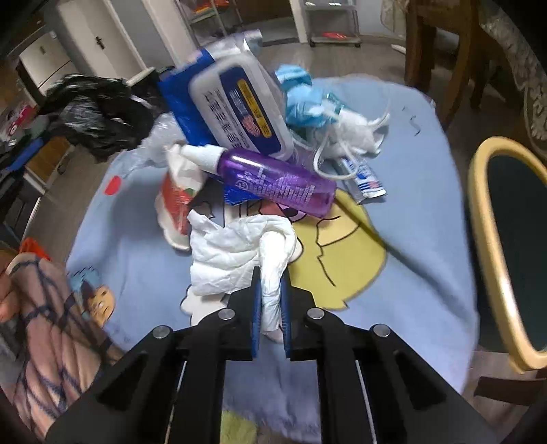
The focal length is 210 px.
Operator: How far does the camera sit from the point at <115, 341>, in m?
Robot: 0.135 metres.
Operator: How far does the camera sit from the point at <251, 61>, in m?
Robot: 0.115 metres.
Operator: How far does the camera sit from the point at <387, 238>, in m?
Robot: 0.134 metres.
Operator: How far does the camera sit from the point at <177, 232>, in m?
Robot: 0.164 metres.
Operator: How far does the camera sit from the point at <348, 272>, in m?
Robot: 0.137 metres.
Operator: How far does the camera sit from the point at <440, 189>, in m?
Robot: 0.142 metres.
